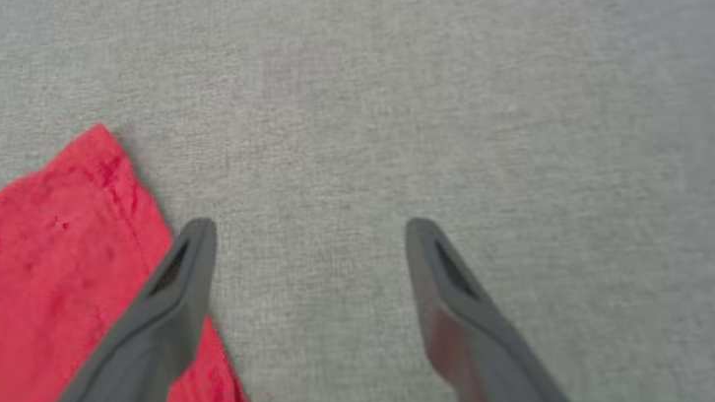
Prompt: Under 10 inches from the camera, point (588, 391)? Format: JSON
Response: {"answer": true}

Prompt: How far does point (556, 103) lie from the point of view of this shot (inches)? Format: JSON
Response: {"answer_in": 7.4}

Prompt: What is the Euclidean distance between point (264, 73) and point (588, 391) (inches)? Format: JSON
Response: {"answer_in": 6.6}

